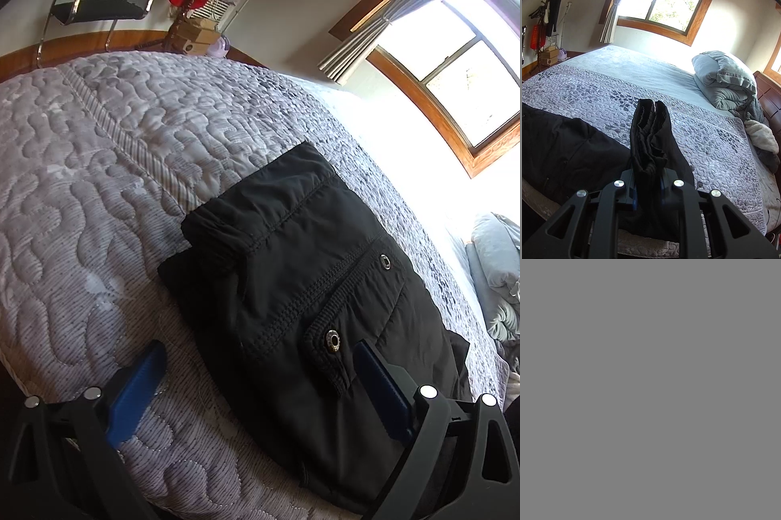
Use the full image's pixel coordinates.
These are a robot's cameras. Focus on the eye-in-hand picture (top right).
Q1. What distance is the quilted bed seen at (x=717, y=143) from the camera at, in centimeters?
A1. 54.0cm.

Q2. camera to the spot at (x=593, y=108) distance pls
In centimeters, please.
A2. 45.7cm.

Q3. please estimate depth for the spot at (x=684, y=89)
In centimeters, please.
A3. 92.0cm.

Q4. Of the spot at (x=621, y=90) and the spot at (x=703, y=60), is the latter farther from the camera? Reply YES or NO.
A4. YES.

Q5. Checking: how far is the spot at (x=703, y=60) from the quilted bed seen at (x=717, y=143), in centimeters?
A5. 94.5cm.

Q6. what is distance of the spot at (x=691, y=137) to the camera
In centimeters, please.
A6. 51.2cm.

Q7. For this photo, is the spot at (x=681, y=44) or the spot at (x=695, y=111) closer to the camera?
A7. The spot at (x=695, y=111).

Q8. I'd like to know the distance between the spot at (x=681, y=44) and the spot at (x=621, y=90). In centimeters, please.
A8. 165.8cm.

